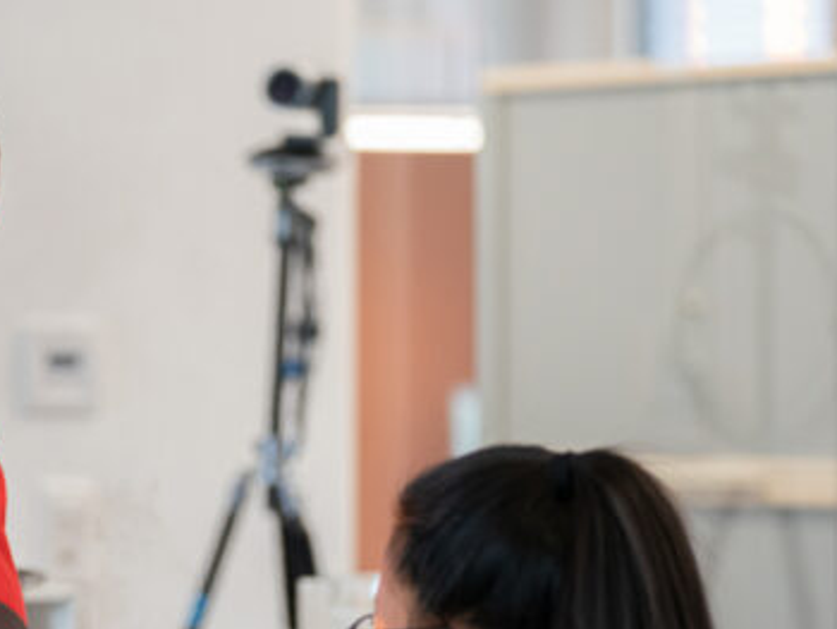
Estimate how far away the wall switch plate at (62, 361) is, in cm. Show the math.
Endpoints: (57, 318), (57, 416)
Real size ≈ 11.9 cm
Size in pixels = 416 − 318 = 98 px
Focal length ≈ 4400 px
Depth = focal length × real size ÷ size in pixels = 4400 × 11.9 ÷ 98 = 534.3 cm
